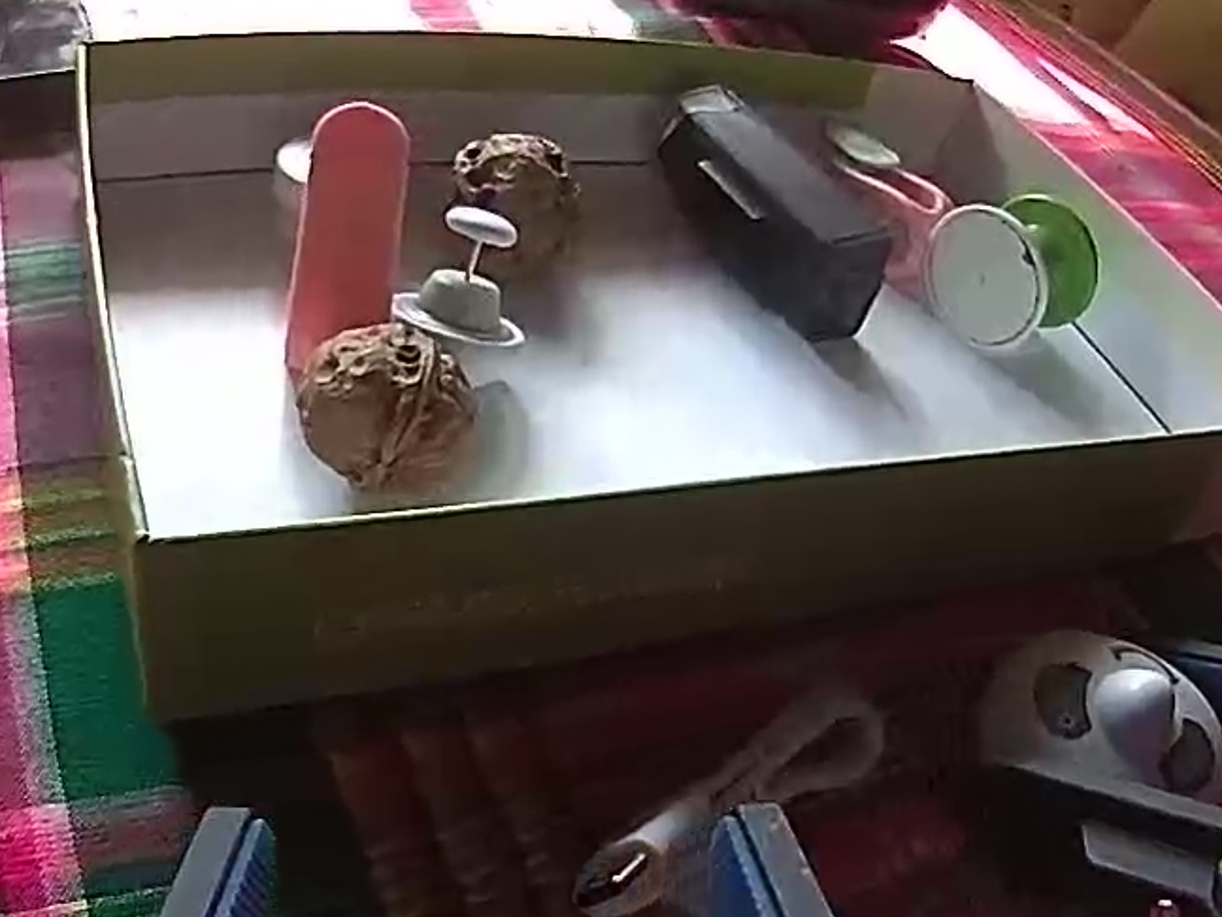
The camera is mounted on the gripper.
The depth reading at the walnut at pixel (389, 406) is 17 centimeters.
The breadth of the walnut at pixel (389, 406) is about 3 centimeters.
